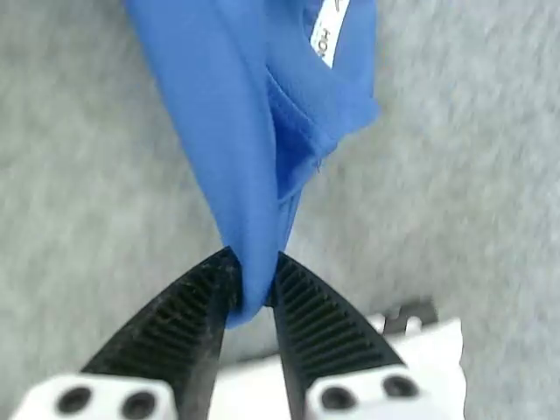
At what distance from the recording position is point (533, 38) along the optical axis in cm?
19.4

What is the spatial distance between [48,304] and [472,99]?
0.24m

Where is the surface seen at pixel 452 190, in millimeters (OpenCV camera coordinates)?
(97, -9, 219)

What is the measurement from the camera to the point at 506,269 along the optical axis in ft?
0.81

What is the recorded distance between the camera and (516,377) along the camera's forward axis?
28.5cm

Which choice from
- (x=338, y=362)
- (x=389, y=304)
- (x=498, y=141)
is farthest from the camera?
(x=389, y=304)

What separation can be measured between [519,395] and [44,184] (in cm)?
34.2

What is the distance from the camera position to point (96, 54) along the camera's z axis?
17.1 centimetres

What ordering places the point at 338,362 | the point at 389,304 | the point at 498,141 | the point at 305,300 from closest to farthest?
the point at 338,362 → the point at 305,300 → the point at 498,141 → the point at 389,304

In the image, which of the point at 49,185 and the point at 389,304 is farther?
the point at 389,304

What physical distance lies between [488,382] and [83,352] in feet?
0.89

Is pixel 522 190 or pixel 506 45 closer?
pixel 506 45

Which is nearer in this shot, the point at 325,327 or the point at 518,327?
the point at 325,327

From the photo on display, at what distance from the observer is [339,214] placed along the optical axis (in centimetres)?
21.6

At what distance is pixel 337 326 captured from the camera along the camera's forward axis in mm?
96

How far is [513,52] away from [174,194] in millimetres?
181

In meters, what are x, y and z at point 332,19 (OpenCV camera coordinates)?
(0.024, -0.077, 0.166)

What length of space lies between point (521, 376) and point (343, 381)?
0.28m

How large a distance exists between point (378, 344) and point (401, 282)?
0.520 feet

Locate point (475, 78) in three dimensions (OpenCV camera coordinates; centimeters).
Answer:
(9.9, -6.3, 19.7)

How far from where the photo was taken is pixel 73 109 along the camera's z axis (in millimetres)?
178

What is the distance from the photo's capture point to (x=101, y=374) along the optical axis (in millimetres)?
79

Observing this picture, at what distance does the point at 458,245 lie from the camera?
0.23 m
